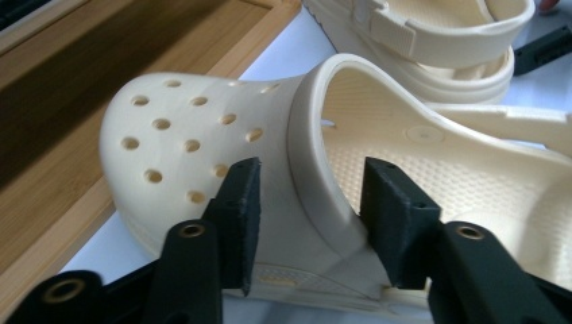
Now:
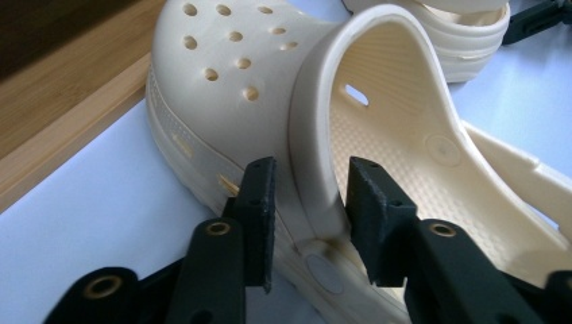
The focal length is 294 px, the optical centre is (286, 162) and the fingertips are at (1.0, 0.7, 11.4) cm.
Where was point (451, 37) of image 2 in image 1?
[449, 93]
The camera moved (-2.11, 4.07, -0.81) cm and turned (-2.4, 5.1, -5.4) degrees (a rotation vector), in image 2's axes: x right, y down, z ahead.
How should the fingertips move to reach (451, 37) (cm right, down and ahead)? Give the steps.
Same point in image 1: (449, 93)
Lens distortion: small
Without the rotation = (449, 93) rotated by (2.4, -5.1, 5.4) degrees = (424, 97)
Shift in y = 97 − 37 = 60 px
Pixels from centre = 97 − 162 = -65 px
Depth = (focal length × move down − pixels from centre × move ahead) / shift = (294 × 4.07 − (-65) × (-0.81)) / 60 = (1196.58 − 52.65) / 60 = 1143.93 / 60 = 19.1 cm
Right of the camera ≈ 10.8 cm
Down from the camera ≈ -8.3 cm
Offset = (right, down, depth) − fingertips = (10.8, -8.3, 19.1) − (1.0, 0.7, 11.4) = (9.8, -9.0, 7.7) cm
Between the fingers? no
